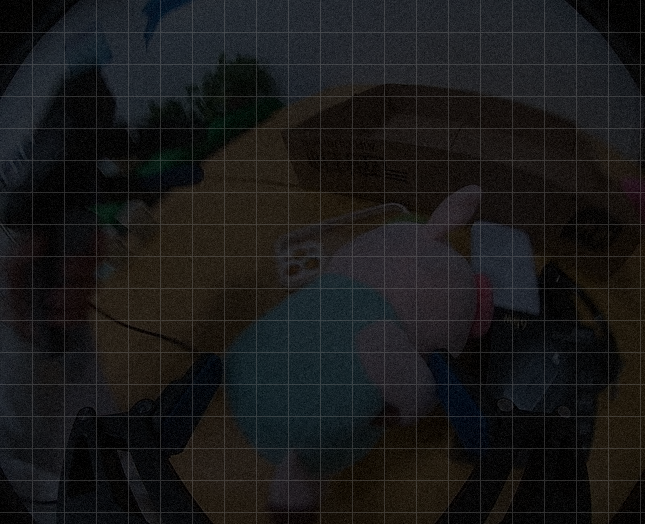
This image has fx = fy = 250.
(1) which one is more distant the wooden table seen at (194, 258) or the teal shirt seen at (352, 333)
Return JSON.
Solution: {"result": "wooden table"}
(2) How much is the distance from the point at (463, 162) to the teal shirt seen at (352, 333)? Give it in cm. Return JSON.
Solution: {"result_cm": 18.0}
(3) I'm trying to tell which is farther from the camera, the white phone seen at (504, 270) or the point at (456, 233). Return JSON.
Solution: {"result": "point at (456, 233)"}
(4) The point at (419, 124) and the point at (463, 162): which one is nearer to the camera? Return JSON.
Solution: {"result": "point at (463, 162)"}
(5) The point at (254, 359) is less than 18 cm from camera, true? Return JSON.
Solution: {"result": true}
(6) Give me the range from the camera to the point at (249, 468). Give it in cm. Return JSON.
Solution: {"result_cm": 12.6}
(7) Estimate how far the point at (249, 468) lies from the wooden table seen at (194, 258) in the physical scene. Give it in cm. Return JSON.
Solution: {"result_cm": 23.9}
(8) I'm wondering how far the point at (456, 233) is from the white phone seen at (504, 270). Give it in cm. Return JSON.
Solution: {"result_cm": 6.9}
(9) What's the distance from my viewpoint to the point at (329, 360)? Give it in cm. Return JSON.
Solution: {"result_cm": 9.0}
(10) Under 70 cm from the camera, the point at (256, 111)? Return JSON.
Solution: {"result": false}
